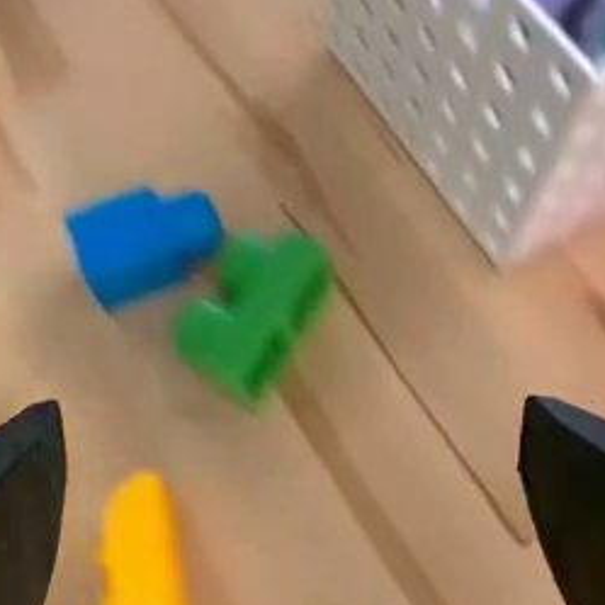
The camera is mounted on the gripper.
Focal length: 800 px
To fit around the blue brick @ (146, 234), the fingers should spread 4.1 cm.
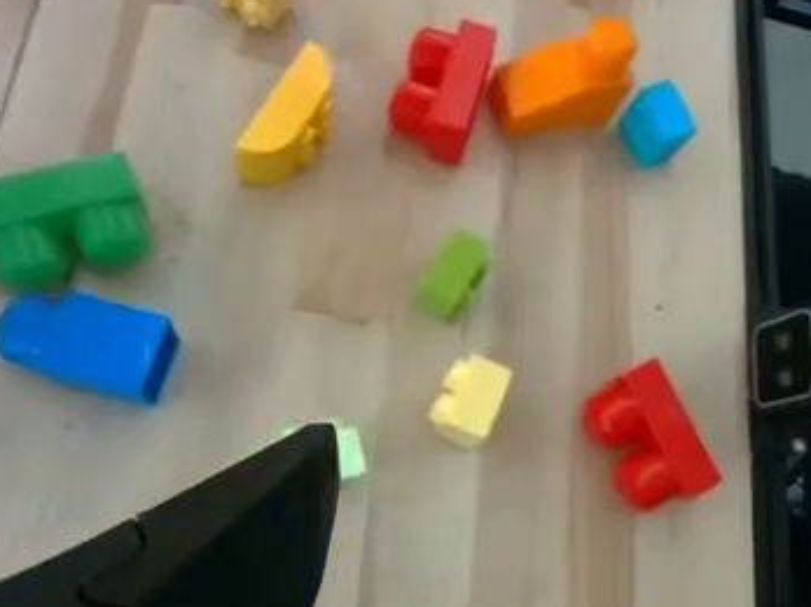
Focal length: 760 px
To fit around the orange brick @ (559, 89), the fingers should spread 4.9 cm.
